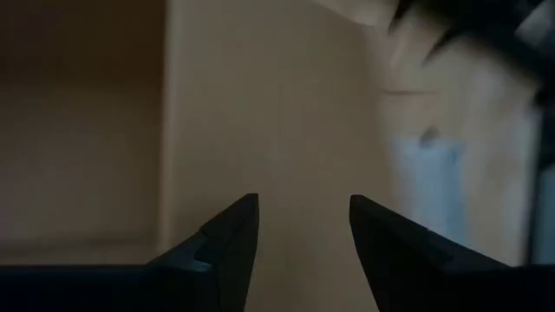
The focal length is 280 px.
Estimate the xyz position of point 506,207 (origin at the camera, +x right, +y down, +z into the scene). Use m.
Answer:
(0.306, 0.066, 0.374)

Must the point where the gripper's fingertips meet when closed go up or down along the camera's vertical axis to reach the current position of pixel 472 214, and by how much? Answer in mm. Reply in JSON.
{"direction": "down", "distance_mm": 53}

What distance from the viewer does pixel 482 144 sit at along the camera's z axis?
1.295ft

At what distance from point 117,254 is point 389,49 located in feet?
1.353

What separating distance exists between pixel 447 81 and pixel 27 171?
0.510 m

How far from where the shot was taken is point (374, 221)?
0.278ft

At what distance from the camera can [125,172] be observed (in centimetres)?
25.8

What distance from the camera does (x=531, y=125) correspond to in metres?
0.430

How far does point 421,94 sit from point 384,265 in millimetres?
374

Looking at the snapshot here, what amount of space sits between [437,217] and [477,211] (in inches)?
2.65

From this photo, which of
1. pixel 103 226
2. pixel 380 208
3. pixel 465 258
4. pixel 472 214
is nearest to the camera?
pixel 465 258

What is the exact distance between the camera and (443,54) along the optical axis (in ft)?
1.396

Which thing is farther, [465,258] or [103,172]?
[103,172]

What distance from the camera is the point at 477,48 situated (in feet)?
1.471

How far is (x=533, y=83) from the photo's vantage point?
0.452 metres

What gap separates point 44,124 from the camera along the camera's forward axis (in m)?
0.248

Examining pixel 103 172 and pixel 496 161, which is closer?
pixel 103 172

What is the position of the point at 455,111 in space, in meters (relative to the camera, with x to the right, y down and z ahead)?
(0.252, -0.068, 0.399)

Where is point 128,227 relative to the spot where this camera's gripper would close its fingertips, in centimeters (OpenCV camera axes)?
(-14.4, 4.2, 13.8)

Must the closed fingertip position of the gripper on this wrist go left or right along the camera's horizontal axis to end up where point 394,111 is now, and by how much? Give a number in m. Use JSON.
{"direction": "right", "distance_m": 0.142}

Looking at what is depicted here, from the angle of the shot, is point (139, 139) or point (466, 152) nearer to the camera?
point (139, 139)

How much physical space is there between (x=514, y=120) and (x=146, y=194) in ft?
1.699

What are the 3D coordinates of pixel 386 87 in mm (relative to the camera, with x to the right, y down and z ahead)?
(145, -97, 380)

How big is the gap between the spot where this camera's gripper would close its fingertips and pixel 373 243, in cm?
3.1

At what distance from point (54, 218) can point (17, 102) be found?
109mm

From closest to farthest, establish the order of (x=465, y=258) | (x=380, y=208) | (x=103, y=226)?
1. (x=465, y=258)
2. (x=380, y=208)
3. (x=103, y=226)

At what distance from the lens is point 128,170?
0.259 meters
